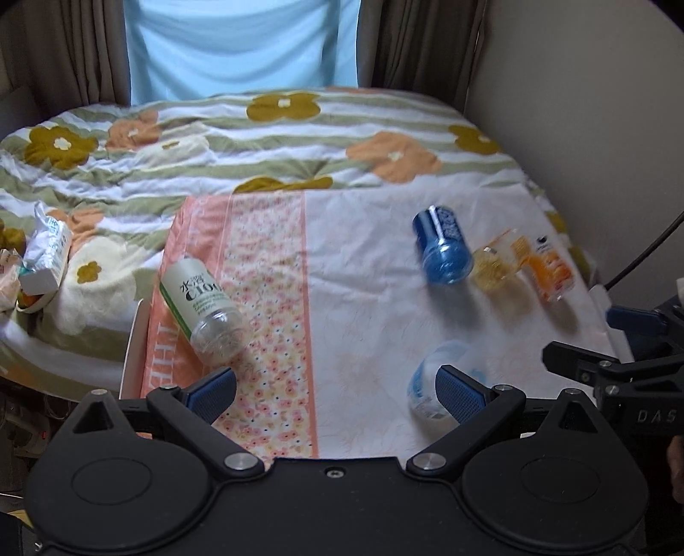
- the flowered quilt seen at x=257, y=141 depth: 86.1 cm
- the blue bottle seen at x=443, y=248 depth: 35.2 cm
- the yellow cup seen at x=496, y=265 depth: 35.9 cm
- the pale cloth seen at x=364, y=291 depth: 37.8 cm
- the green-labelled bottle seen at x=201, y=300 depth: 28.7 cm
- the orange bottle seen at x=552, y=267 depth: 36.2 cm
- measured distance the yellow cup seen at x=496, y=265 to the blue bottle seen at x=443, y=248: 7.7 cm
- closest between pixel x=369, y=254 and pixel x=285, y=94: pixel x=369, y=254
